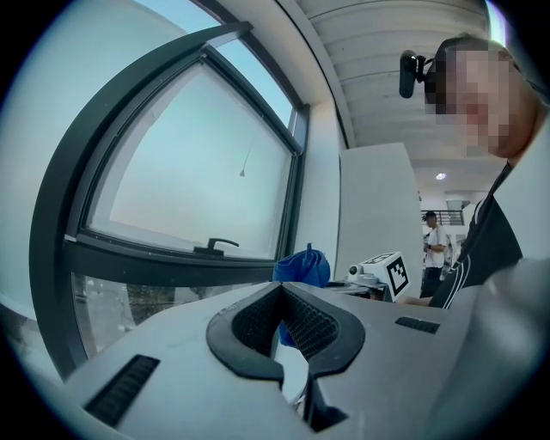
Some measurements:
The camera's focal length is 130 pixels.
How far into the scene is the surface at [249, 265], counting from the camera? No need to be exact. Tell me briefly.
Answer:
19 in from the camera.
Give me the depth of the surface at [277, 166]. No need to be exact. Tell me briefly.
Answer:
28 in, roughly.
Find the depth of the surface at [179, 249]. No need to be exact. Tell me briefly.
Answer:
Roughly 13 in from the viewpoint.
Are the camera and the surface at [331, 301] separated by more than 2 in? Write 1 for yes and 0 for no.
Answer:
1
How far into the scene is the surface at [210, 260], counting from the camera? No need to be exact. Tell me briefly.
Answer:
Depth: 14 in.
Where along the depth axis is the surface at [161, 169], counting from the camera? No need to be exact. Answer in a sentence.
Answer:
The surface at [161, 169] sits about 11 in away.
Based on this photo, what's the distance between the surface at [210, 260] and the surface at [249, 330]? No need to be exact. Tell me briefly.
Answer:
About 14 in.
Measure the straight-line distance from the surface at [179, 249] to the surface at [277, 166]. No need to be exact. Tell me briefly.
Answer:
Approximately 24 in.
